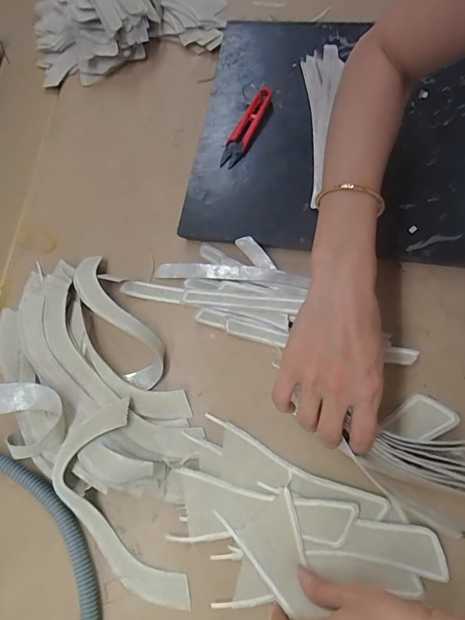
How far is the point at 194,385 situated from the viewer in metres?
0.43

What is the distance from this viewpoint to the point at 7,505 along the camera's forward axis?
41.8cm

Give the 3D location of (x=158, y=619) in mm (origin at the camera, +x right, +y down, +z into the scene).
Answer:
(-67, 280, 373)

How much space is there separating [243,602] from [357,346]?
25.4cm

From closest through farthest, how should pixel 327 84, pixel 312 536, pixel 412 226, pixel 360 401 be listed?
pixel 360 401
pixel 312 536
pixel 412 226
pixel 327 84

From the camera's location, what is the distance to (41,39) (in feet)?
1.88

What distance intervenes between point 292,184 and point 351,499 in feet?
1.05

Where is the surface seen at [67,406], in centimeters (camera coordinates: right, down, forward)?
(-16.5, 9.6, 41.1)

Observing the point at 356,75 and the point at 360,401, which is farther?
the point at 356,75

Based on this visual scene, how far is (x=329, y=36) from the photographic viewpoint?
1.619 feet

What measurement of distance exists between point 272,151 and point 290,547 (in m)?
0.40

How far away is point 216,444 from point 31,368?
8.39 inches

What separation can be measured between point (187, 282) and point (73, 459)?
0.676 ft

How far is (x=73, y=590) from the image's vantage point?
15.90 inches

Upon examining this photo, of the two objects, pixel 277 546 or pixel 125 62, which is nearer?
pixel 277 546

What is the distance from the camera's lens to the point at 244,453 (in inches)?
15.60

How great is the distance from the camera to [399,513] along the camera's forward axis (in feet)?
1.21

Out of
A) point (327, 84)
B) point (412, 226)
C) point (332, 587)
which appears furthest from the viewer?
point (327, 84)

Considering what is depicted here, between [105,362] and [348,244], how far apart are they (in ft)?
0.90

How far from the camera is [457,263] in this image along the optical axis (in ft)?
1.36

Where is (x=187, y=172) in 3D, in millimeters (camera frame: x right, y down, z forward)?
(-55, -169, 506)

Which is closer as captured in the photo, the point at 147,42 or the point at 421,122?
the point at 421,122

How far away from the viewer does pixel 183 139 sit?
1.677ft
